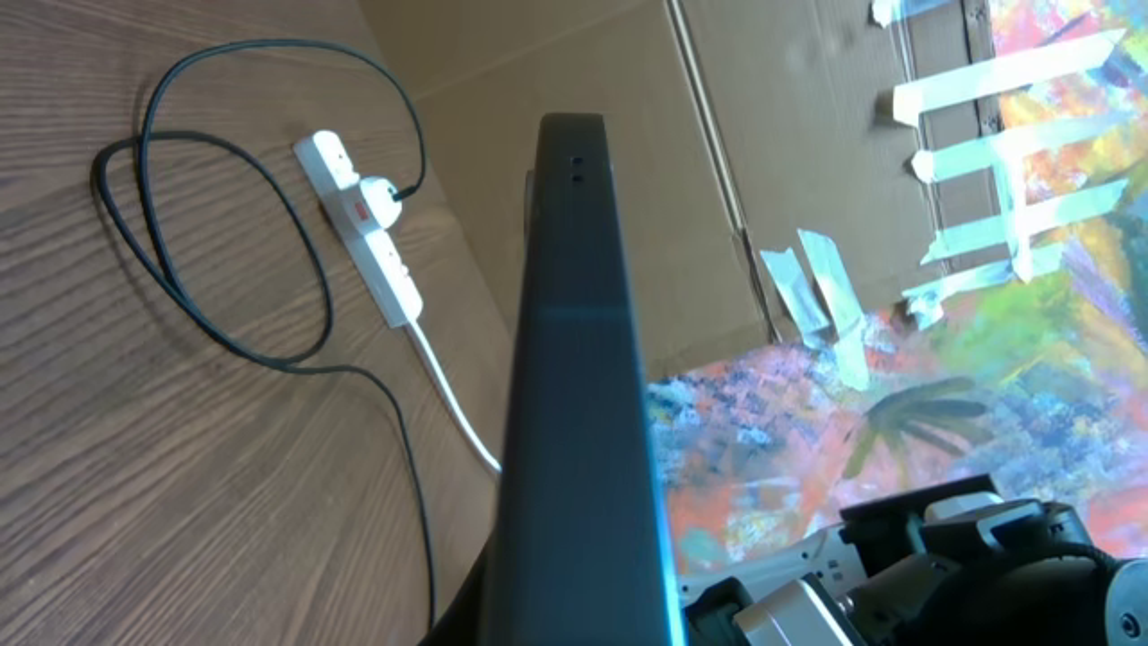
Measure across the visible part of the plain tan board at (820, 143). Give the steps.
True size ≈ 25.6 cm
Edge pixels: (732, 167), (891, 124)
Apparent size = √((891 - 732)² + (167 - 124)²) = 165 px
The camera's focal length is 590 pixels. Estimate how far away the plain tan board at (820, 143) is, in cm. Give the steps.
Distance = focal length · true size / apparent size = 590 · 25.6 / 165 = 91.5 cm
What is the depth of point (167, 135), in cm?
39.6
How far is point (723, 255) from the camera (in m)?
0.998
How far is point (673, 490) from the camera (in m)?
1.179
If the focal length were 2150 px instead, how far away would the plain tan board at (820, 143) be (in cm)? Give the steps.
Distance = focal length · true size / apparent size = 2150 · 25.6 / 165 = 333.6 cm
